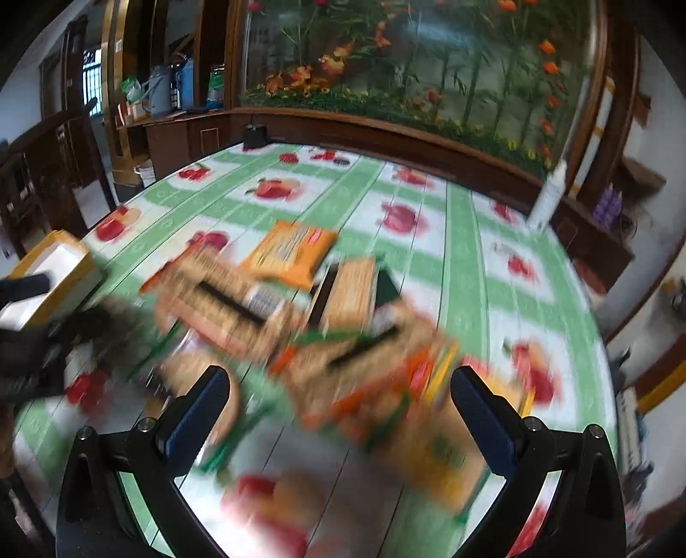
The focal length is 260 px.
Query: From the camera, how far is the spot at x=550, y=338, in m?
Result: Roughly 0.250 m
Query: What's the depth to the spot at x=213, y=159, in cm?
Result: Roughly 48.1 cm
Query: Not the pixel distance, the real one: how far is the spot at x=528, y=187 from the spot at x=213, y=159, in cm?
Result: Roughly 125.4 cm
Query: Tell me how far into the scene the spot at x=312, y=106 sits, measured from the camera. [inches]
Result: Roughly 40.9 in
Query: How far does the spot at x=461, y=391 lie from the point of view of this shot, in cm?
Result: Roughly 9.3 cm
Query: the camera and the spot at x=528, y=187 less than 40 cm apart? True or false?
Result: False
